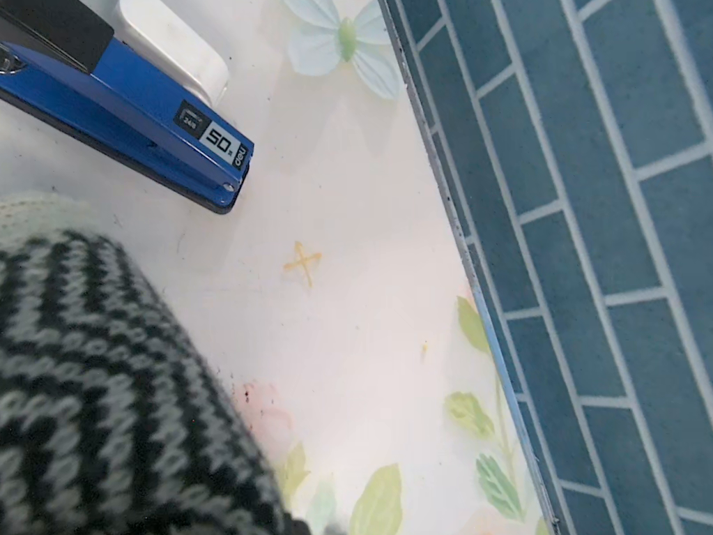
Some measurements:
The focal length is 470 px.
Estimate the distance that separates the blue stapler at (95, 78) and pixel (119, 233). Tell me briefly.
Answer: The distance from the blue stapler at (95, 78) to pixel (119, 233) is 2.9 inches.
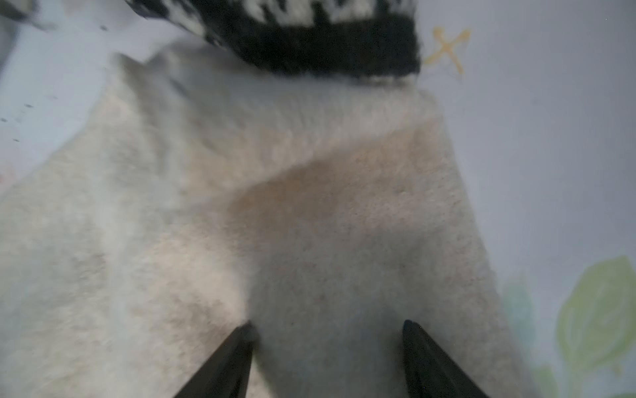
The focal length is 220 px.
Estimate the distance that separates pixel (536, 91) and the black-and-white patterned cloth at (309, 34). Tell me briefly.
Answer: The distance from pixel (536, 91) to the black-and-white patterned cloth at (309, 34) is 4.4 inches.
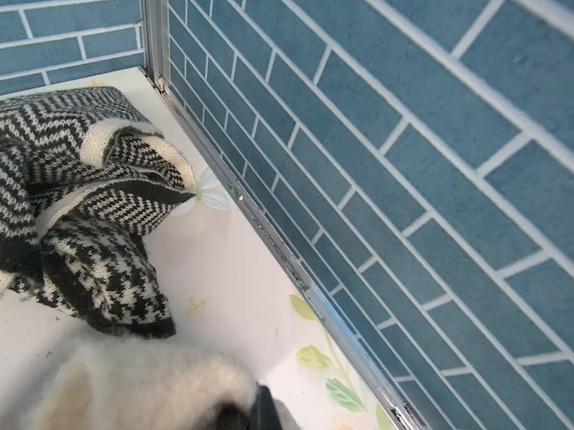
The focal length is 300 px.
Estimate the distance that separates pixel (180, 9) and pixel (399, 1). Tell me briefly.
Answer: The distance from pixel (180, 9) to pixel (399, 1) is 13.1 inches.
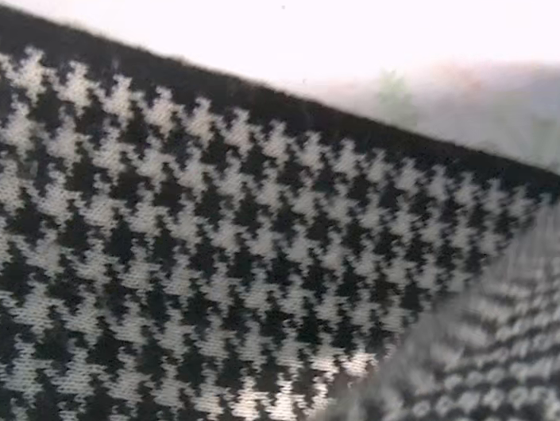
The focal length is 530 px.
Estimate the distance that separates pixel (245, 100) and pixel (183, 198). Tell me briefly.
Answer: The distance from pixel (245, 100) to pixel (183, 198) is 2.2 inches.
